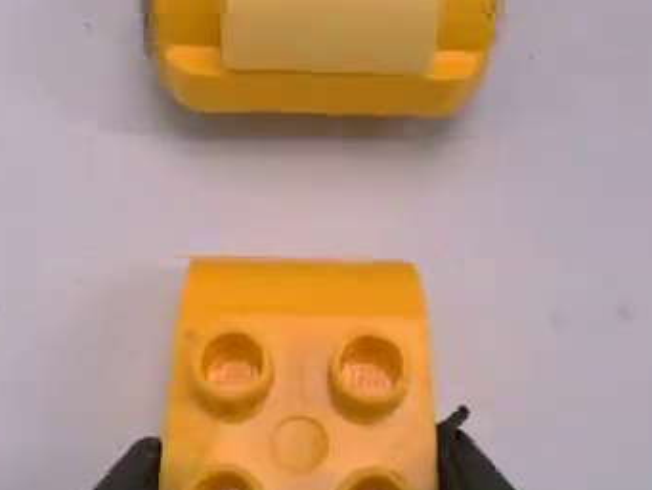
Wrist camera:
From the camera's viewpoint, the closer of the surface at (530, 152) and the studs at (371, 372) is the studs at (371, 372).
In this photo, of the yellow block at (301, 293) and the surface at (630, 146), the more distant one is the surface at (630, 146).
The surface at (241, 410) is at a depth of 9.0 centimeters.
Looking through the camera, the surface at (608, 111) is about 14.3 centimeters away.
Of the surface at (20, 412) and the surface at (18, 37), nearest the camera position is the surface at (20, 412).
